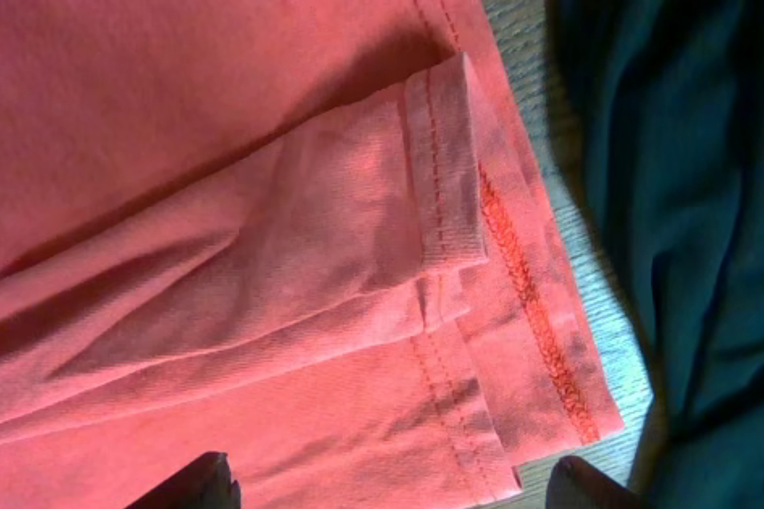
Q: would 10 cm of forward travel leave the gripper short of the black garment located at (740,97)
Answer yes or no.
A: No
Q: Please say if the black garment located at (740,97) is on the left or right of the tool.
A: Should be right.
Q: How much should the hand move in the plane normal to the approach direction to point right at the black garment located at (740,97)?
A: Move 8.2 cm to the right and 6.1 cm up.
